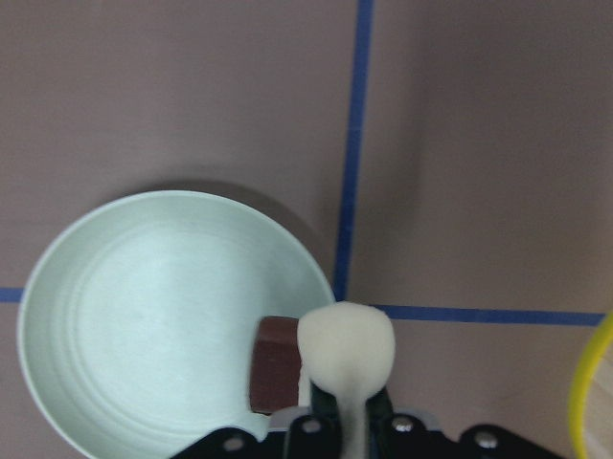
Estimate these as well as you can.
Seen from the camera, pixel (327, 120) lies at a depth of 27.8 cm.
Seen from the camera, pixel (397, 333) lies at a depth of 30.8 cm.
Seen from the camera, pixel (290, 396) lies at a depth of 26.4 cm.
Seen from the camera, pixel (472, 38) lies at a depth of 27.2 cm.
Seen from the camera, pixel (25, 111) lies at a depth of 27.0 cm.
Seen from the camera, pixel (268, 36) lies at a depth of 26.8 cm.
